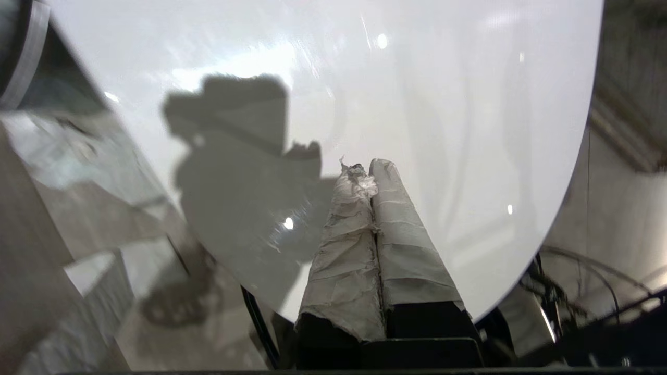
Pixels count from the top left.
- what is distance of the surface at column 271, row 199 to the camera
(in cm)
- Approximately 25.6 cm.
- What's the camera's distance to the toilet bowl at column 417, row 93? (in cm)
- Its depth is about 26.6 cm.
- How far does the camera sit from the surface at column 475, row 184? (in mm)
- I'd say 306 mm.
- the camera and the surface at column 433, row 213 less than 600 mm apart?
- yes
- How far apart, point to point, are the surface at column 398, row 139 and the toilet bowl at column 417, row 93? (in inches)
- Best guess: 1.5 in.
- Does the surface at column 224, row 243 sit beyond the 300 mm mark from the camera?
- no
